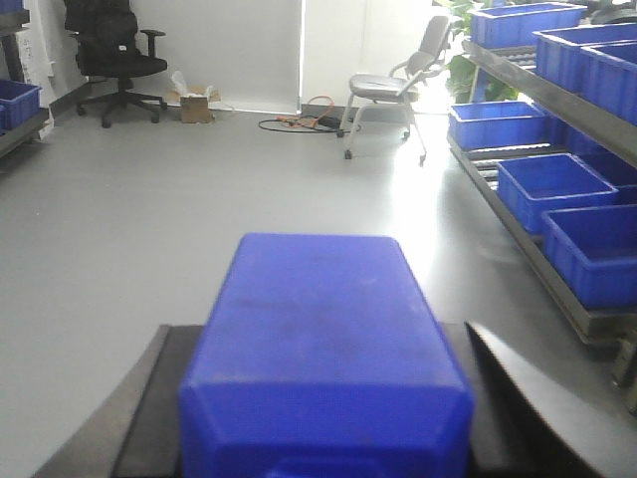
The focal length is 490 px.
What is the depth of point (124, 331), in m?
1.57
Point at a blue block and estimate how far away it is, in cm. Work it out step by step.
Pixel: (323, 373)
Opposite edges: (193, 356), (452, 356)
Size in pixels = 452 - 193 = 259 px
Physical size ≈ 4.1 cm
Distance = focal length × physical size / size in pixels = 490 × 4.1 / 259 = 7.8 cm
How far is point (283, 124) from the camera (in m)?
3.58
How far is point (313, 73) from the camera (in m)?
3.64
